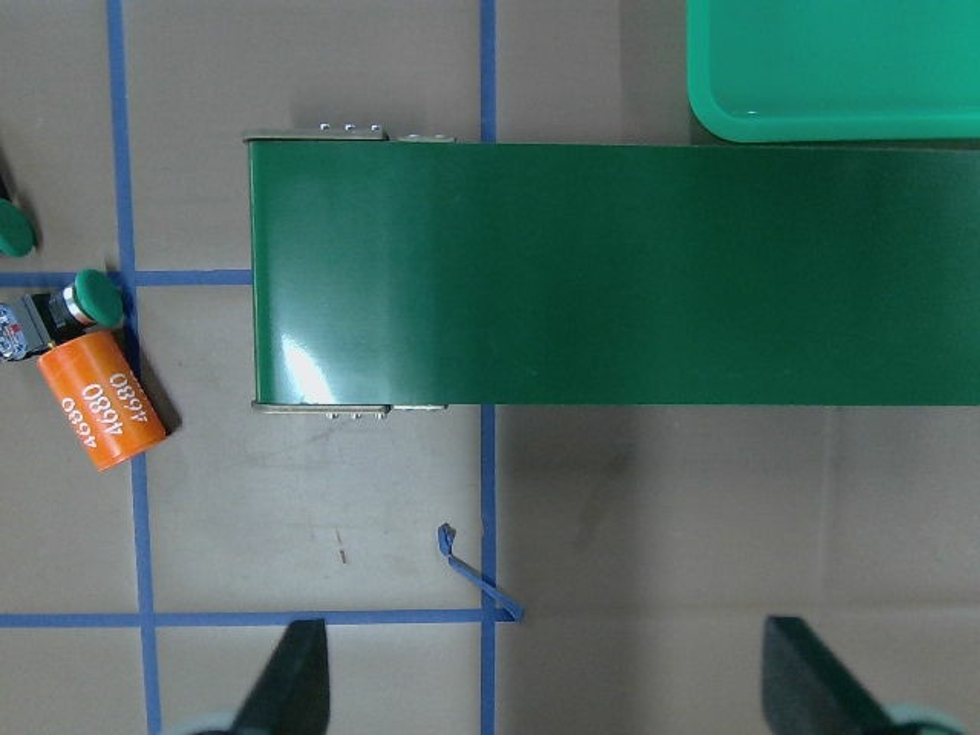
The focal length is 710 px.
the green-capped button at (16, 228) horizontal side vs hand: left
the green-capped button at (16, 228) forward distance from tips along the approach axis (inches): 12
